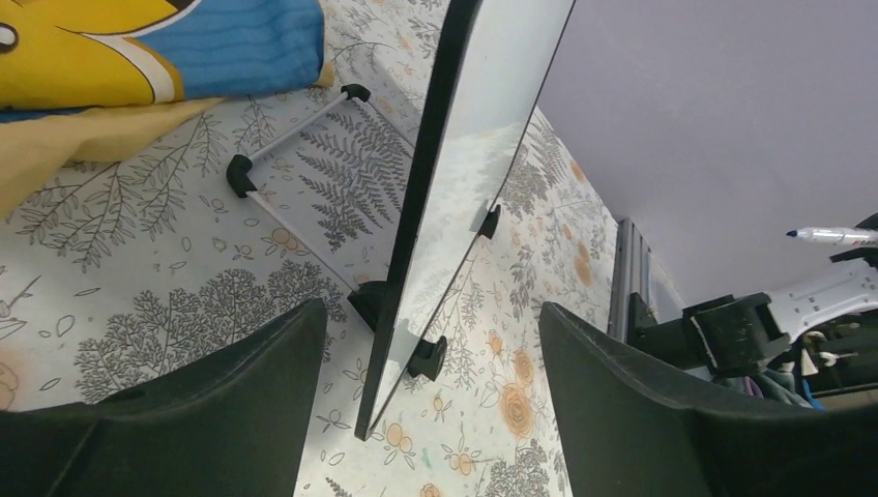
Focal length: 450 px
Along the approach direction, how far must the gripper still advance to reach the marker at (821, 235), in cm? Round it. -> approx. 8 cm
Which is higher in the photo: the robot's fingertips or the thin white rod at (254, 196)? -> the thin white rod at (254, 196)
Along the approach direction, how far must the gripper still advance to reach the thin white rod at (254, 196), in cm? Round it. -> approx. 10 cm
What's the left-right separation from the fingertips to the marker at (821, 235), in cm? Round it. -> 21 cm to the right
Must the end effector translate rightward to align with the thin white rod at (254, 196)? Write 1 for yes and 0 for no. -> 0
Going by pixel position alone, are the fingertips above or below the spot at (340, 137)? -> below
